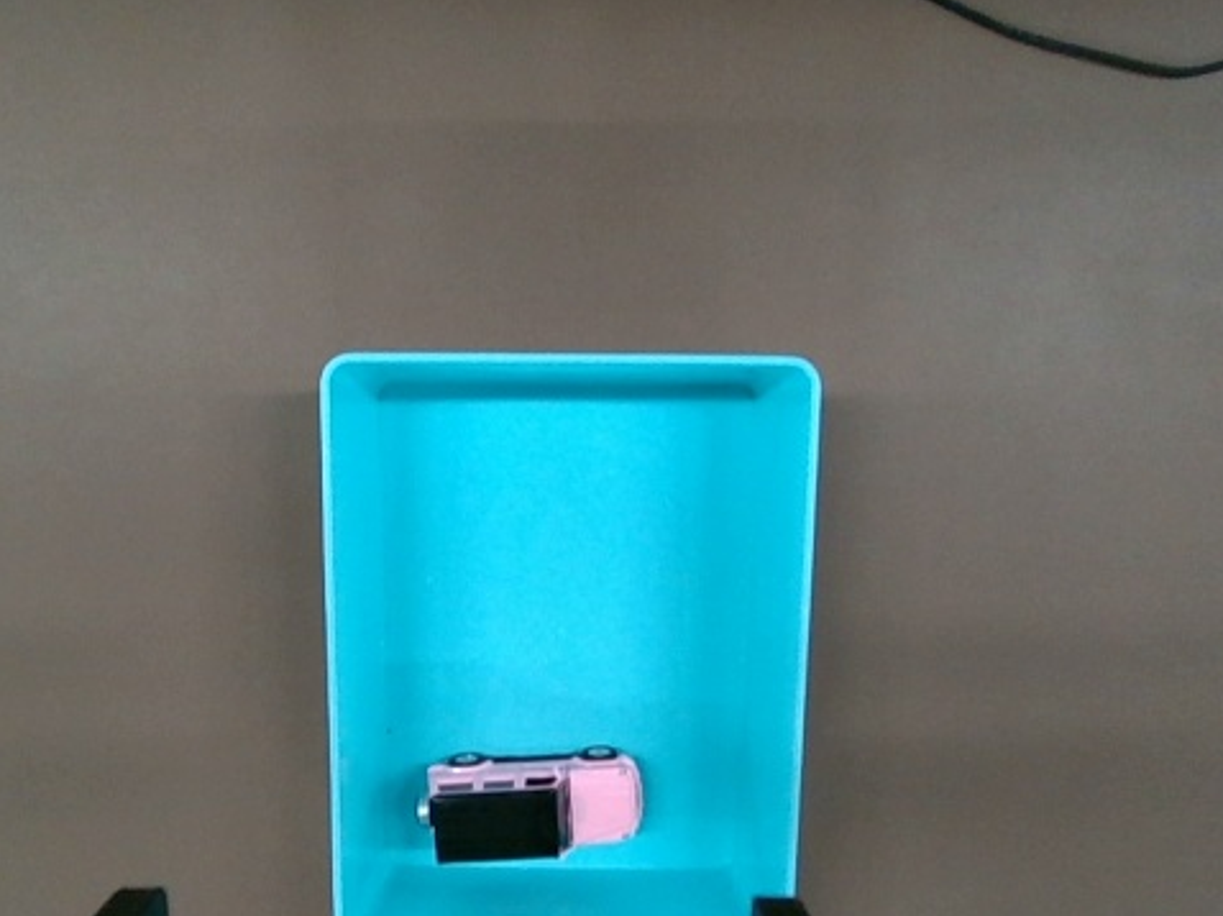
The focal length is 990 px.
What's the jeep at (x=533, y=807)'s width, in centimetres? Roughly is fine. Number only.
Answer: 6
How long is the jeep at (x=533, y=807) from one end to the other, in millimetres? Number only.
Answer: 130
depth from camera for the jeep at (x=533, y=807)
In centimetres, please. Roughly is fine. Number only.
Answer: 56
